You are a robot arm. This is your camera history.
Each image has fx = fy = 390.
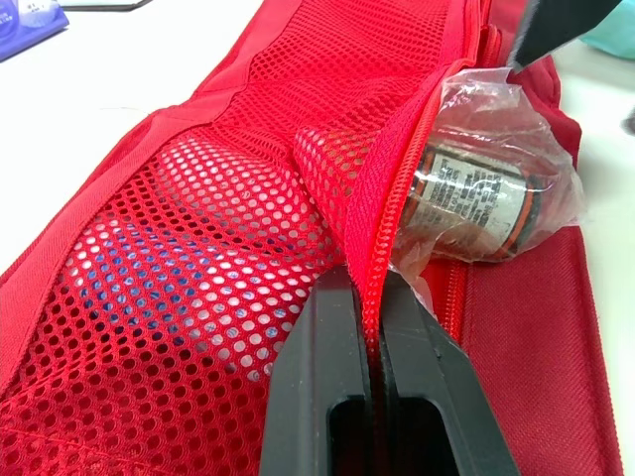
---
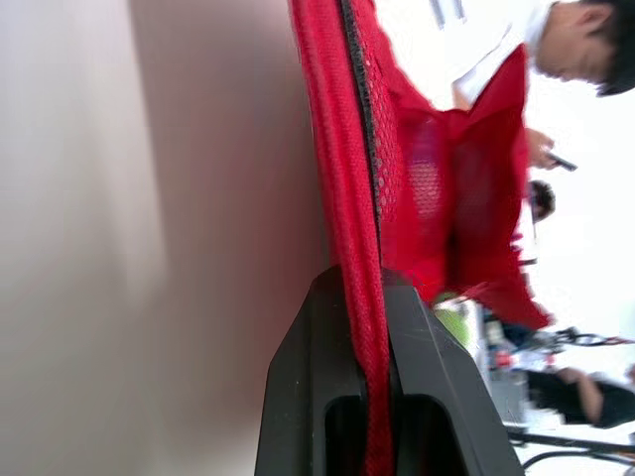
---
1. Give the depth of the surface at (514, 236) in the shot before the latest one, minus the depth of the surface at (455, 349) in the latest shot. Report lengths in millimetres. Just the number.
53
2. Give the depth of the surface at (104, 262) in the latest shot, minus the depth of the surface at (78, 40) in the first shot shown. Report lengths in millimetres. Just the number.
-250
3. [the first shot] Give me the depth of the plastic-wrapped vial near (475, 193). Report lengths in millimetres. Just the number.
110
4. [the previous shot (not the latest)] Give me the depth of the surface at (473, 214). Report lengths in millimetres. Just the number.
112
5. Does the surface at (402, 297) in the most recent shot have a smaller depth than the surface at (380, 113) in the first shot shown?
Yes.
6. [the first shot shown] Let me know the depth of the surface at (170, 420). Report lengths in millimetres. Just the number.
81
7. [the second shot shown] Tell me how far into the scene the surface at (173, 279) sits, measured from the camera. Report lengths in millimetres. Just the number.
83
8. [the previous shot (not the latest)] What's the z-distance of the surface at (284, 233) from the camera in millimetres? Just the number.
112
